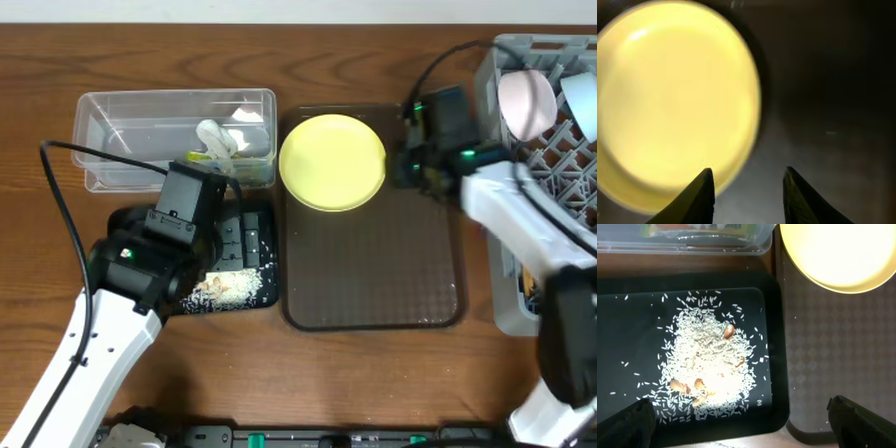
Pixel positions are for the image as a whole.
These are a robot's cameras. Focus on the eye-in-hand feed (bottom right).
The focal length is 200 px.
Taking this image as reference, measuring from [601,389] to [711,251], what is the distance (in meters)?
0.217

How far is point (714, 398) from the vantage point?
25.6 centimetres

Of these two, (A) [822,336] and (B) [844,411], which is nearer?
(B) [844,411]

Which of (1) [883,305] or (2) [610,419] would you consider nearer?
(2) [610,419]

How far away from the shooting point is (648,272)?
247mm

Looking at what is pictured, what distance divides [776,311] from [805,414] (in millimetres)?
145

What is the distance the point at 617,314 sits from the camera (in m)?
0.240

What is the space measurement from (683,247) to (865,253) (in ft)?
0.821

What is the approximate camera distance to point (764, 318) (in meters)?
0.269

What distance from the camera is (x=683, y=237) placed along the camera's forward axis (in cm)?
23.6

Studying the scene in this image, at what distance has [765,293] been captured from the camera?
0.266 m

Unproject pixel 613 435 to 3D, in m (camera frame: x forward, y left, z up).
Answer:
(0.065, 0.044, -0.033)

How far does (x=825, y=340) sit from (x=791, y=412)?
0.107 meters

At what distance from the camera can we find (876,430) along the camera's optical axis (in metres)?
0.066

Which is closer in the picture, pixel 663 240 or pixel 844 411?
pixel 844 411

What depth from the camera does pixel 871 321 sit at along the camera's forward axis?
293 mm

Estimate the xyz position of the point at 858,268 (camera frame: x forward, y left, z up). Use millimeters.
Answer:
(288, -157, 96)

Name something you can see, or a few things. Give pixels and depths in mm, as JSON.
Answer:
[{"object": "yellow plate", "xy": [844, 255], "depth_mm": 287}]
